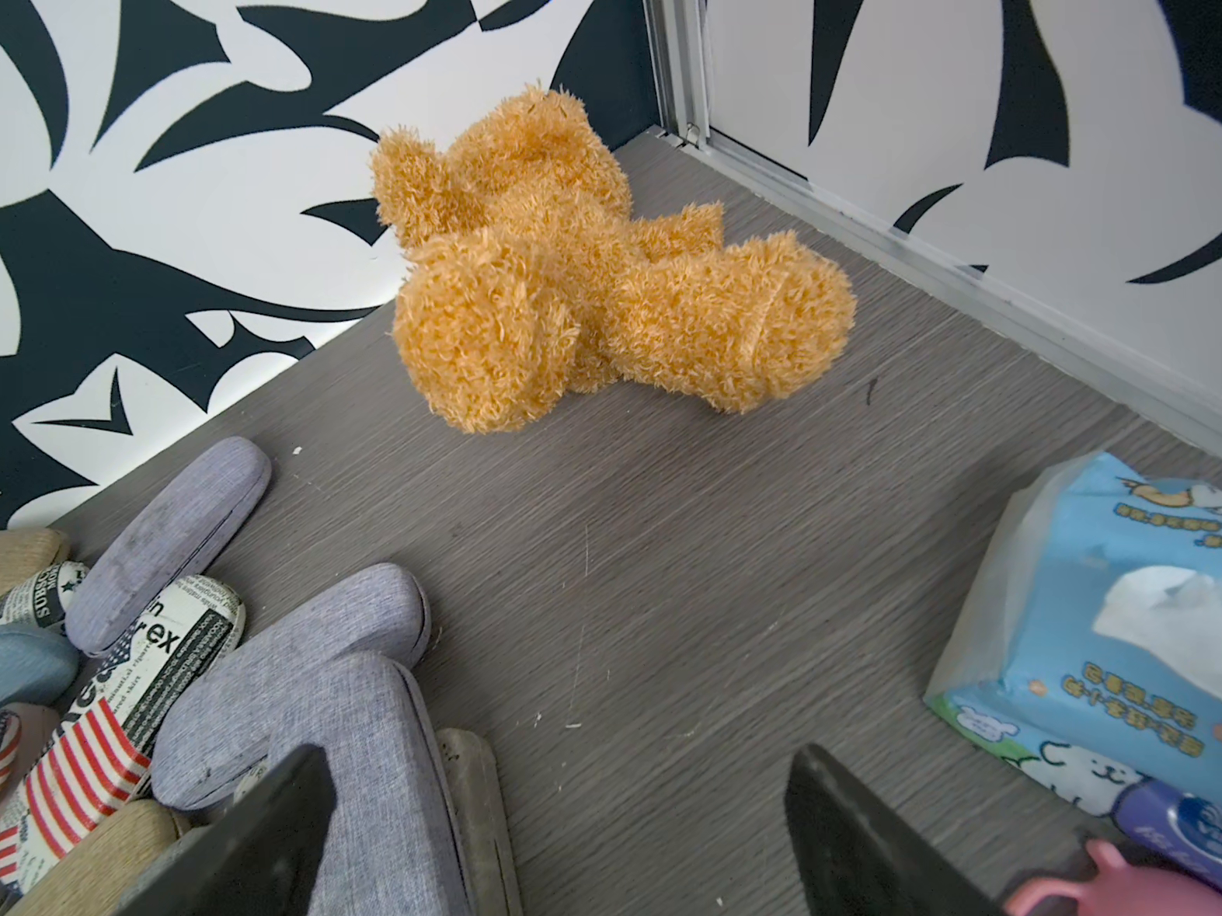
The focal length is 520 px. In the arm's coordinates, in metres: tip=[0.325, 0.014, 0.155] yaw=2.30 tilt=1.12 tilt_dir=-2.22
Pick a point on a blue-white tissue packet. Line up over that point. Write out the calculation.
Blue-white tissue packet: at (1140, 645)
Where the gripper would land: (703, 823)
Gap right in the picture ~ 0.138 m
Gap up in the picture ~ 0.038 m
Picture right, in the arm's axes = (cos(yaw), sin(yaw)) = (cos(2.30), sin(2.30)) = (-0.666, 0.746)
Picture up, in the arm's axes = (-sin(yaw), cos(yaw)) = (-0.746, -0.666)
Move = gap right * picture right + gap up * picture up = 0.138 * (-0.666, 0.746) + 0.038 * (-0.746, -0.666) = (-0.120, 0.078) m
Target = tip + move = (0.325, 0.014) + (-0.120, 0.078) = (0.205, 0.092) m
Length of the move = sqrt((-0.120)**2 + 0.078**2) = 0.143 m
Already lined up (within 0.02 m)? 0.143 >= 0.02, so no
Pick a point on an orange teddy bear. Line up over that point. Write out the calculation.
Orange teddy bear: at (575, 267)
Where the gripper would land: (703, 823)
Gap right in the picture ~ -0.021 m
Gap up in the picture ~ 0.230 m
Picture right, in the arm's axes = (cos(yaw), sin(yaw)) = (cos(2.30), sin(2.30)) = (-0.666, 0.746)
Picture up, in the arm's axes = (-sin(yaw), cos(yaw)) = (-0.746, -0.666)
Move = gap right * picture right + gap up * picture up = -0.021 * (-0.666, 0.746) + 0.230 * (-0.746, -0.666) = (-0.158, -0.169) m
Target = tip + move = (0.325, 0.014) + (-0.158, -0.169) = (0.167, -0.155) m
Length of the move = sqrt((-0.158)**2 + (-0.169)**2) = 0.231 m
Already lined up (within 0.02 m)? 0.231 >= 0.02, so no
